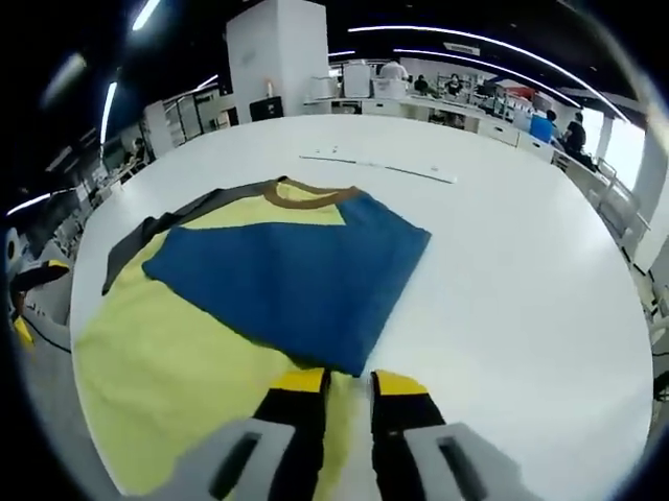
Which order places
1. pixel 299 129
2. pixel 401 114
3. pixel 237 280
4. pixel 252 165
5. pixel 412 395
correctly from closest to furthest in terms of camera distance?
pixel 412 395, pixel 237 280, pixel 252 165, pixel 299 129, pixel 401 114

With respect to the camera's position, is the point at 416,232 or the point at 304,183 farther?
the point at 304,183

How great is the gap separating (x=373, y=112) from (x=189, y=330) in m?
2.32

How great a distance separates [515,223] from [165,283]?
0.42 meters

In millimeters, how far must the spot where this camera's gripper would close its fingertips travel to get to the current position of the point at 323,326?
34

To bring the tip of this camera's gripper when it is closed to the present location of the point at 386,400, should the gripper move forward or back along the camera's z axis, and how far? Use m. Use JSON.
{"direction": "back", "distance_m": 0.048}

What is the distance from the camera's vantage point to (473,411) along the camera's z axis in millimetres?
99

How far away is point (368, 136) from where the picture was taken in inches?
18.94

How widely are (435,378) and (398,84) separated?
243.9cm

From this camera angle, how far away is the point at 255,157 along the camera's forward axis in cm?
44.1

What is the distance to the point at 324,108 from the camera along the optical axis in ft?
7.63

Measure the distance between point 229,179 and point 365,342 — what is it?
397mm

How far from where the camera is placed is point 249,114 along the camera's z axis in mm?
2180

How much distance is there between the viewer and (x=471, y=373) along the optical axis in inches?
4.59

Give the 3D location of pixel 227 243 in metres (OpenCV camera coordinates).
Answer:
(-0.124, -0.025, 0.208)

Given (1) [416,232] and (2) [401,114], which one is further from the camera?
(2) [401,114]

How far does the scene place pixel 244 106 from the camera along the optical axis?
2128 millimetres

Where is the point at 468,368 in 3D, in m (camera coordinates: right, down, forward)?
(0.082, 0.068, 0.119)

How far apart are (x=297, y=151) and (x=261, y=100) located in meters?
2.35

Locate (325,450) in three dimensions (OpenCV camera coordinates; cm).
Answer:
(-1.1, 10.1, 9.1)

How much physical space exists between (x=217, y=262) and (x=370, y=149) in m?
0.36

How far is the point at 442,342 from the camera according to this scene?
0.14m

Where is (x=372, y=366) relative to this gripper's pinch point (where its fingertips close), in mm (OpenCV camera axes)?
(6, 7, 0)

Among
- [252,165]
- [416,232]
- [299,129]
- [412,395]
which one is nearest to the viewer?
[412,395]

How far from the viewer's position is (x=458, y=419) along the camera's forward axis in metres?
0.10

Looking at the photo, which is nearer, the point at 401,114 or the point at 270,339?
the point at 270,339

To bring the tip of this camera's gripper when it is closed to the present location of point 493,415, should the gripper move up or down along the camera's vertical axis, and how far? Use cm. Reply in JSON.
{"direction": "down", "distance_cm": 4.0}
